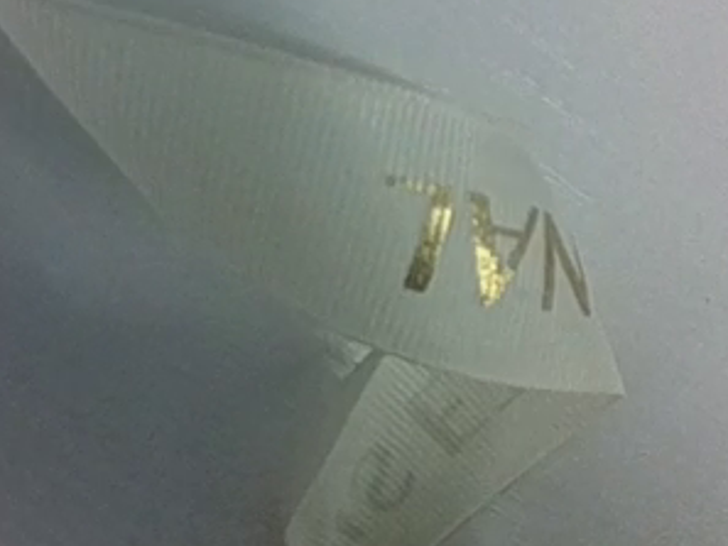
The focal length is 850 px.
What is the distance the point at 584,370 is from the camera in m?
0.10

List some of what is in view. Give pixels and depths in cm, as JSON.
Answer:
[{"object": "ribbon", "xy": [275, 160], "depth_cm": 9.4}]

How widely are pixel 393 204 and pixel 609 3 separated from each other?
0.120ft

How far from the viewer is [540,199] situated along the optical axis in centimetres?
9.9

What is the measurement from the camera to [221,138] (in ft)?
0.30

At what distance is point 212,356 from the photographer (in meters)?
0.10

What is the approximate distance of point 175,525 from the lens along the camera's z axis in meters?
0.10

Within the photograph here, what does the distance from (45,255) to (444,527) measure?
0.191 ft

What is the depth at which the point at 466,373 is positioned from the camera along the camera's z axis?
0.10 meters

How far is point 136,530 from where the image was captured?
0.10 meters

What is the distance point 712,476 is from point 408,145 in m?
0.06

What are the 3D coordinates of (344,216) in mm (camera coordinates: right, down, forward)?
(-2, -6, 96)

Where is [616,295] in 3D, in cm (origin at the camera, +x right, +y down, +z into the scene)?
(3.1, 0.3, 10.2)

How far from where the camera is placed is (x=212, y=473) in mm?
98
